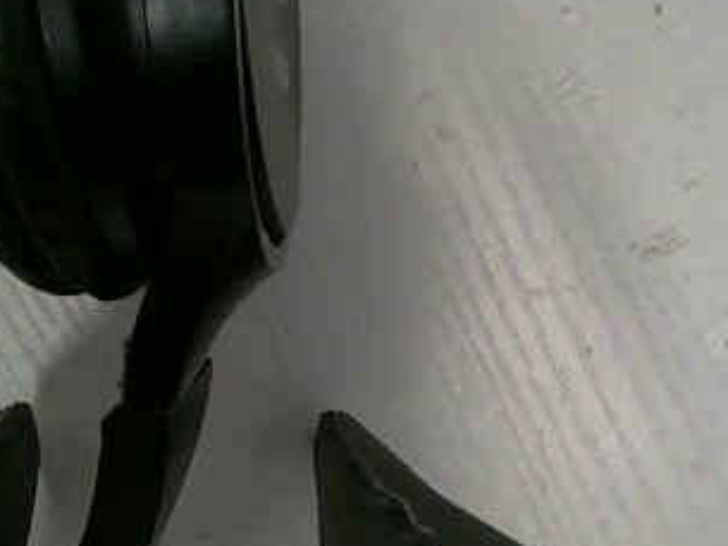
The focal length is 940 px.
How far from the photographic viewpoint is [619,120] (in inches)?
5.62

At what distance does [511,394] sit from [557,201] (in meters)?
0.030

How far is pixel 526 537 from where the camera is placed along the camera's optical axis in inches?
6.03

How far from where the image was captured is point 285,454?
0.150m

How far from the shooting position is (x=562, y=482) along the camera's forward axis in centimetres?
15.2

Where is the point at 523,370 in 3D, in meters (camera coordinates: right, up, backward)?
(0.024, -0.015, -0.149)

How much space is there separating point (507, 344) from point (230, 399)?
0.044 metres

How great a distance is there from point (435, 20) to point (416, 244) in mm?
32

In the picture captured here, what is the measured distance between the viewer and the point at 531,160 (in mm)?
143

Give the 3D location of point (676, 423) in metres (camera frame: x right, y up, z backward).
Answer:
(0.047, -0.023, -0.151)

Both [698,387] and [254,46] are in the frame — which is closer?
[254,46]

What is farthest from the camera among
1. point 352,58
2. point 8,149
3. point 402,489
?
point 352,58

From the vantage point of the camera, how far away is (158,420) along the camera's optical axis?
0.100m

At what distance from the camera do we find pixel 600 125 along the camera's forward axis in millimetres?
143

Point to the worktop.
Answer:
(643, 101)

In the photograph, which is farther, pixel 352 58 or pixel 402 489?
pixel 352 58

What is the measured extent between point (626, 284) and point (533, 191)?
0.065ft

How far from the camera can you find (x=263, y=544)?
0.152 metres
